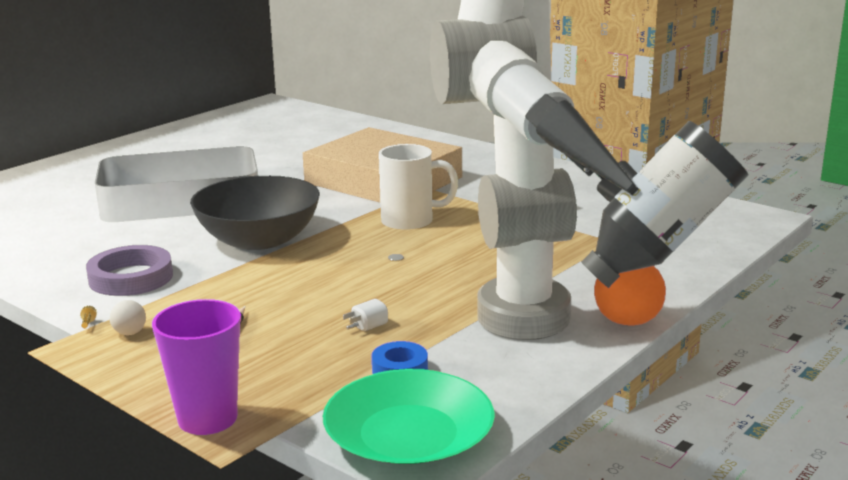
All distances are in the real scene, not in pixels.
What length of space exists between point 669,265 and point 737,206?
0.247m

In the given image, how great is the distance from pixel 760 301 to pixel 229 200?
7.583ft

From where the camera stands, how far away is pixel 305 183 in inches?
57.63

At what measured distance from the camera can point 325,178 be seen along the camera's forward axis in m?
1.609

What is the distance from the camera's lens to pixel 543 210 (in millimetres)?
1113

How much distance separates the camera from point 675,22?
241.7cm

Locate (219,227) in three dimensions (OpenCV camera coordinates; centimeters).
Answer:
(-26.3, -1.6, 134.9)

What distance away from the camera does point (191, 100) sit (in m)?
1.986

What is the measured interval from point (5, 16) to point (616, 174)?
121.7 cm

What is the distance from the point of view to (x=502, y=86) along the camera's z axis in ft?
3.157

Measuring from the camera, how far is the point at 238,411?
3.392 feet

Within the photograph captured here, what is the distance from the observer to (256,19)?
2.062 metres

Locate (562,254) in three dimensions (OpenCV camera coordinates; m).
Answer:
(0.181, 0.019, 1.372)

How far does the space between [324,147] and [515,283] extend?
0.581 m

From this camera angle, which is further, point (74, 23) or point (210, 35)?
point (210, 35)

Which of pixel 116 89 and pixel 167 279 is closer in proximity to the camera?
pixel 167 279

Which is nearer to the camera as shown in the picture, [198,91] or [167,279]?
[167,279]

